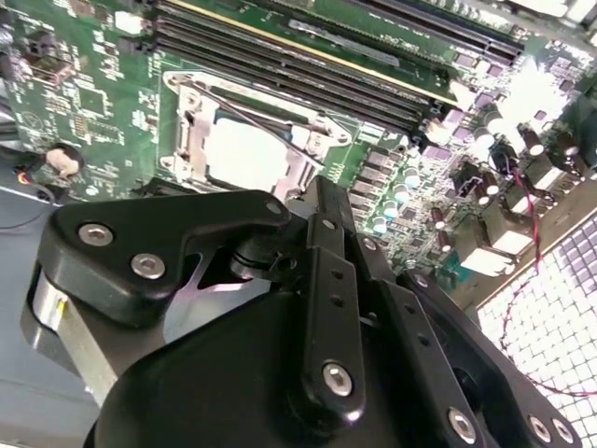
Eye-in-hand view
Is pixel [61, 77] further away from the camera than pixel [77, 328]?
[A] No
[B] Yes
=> B
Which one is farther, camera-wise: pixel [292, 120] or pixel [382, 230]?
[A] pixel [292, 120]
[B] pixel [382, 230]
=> B
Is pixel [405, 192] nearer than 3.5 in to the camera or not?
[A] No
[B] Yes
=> A
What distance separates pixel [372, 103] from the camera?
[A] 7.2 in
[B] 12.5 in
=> A
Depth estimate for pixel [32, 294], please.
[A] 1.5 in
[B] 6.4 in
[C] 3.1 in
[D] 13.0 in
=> C
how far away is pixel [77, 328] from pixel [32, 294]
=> 0.7 in.
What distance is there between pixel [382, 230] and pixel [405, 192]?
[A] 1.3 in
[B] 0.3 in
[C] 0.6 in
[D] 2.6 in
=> A
